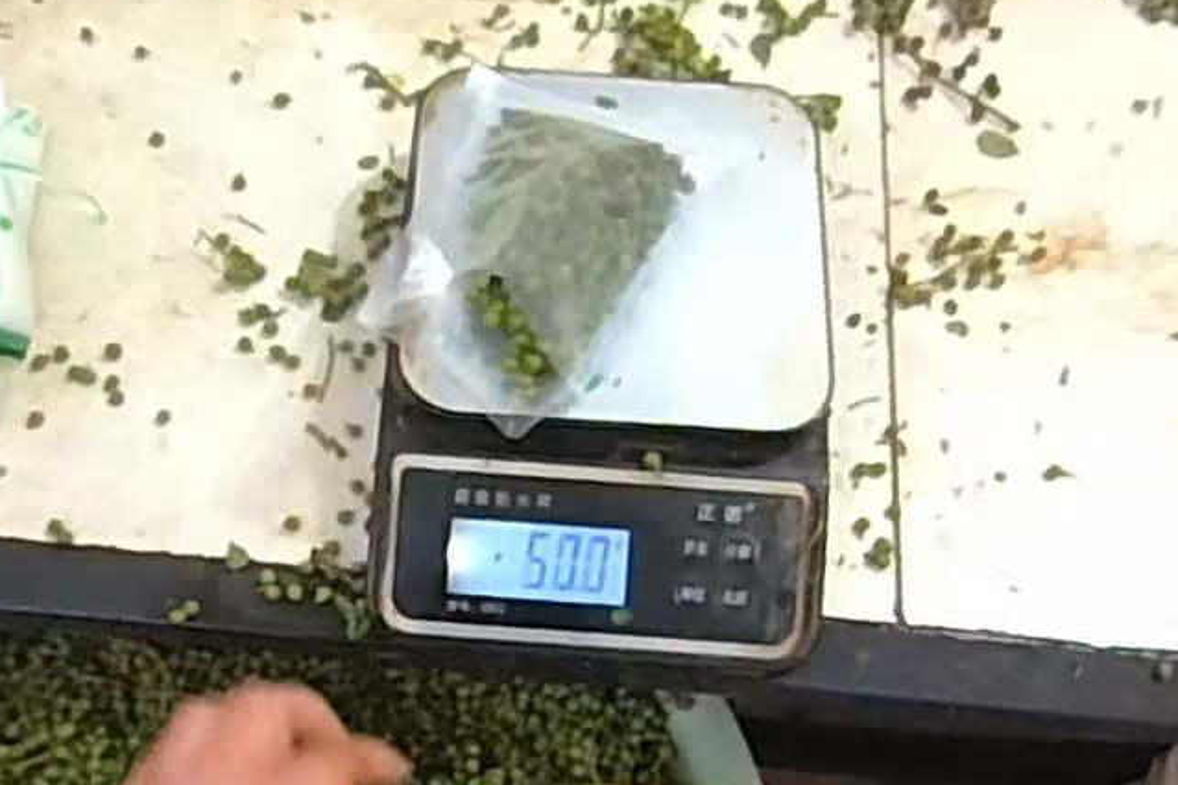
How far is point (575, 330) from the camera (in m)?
0.428
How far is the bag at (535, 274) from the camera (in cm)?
42.9
